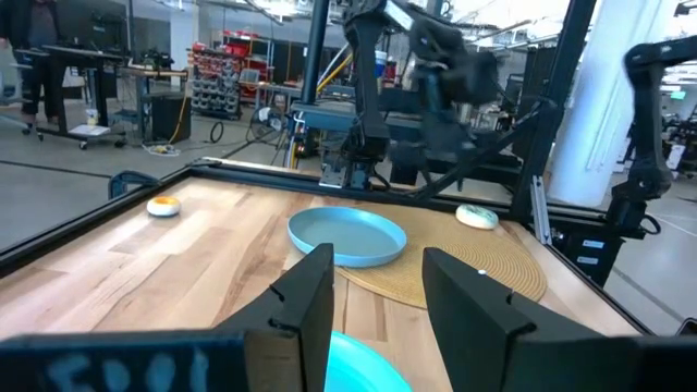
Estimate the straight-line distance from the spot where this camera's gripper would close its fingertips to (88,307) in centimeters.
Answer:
28.8

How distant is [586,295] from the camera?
1.414ft

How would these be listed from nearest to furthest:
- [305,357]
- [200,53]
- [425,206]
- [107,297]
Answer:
[305,357] < [107,297] < [425,206] < [200,53]

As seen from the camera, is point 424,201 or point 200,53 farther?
point 200,53

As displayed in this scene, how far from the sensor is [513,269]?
1.532ft

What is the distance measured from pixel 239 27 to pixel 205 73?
65.0 cm

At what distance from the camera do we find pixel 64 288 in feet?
0.973

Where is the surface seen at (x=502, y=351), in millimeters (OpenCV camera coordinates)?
(28, 28, 64)

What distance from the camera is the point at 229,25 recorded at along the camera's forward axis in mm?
3956

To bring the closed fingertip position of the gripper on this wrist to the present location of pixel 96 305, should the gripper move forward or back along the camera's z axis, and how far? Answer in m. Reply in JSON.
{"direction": "forward", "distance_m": 0.175}

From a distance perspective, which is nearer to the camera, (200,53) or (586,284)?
(586,284)

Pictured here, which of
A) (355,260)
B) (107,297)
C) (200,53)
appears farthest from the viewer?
(200,53)

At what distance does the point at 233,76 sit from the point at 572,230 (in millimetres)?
3988

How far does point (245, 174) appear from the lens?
2.034 ft

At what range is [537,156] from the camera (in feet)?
2.042

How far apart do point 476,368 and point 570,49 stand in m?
0.656

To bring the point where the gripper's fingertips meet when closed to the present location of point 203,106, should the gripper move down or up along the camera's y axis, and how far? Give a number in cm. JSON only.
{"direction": "up", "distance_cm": 108.9}

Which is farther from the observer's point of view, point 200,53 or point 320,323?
point 200,53

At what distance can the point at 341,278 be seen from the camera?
0.377 m

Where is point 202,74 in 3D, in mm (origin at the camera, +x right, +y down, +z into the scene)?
(-1668, -1394, 3912)

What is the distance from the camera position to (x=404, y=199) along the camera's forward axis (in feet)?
2.085

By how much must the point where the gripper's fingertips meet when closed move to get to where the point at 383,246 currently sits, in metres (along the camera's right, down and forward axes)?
(0.032, 0.043, 0.356)

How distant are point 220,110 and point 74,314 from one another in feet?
13.592

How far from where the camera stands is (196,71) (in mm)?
3901

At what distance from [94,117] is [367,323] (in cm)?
388.4

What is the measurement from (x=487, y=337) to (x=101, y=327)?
0.302 meters

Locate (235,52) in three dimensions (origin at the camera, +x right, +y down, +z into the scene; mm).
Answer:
(-1287, -1631, 3900)
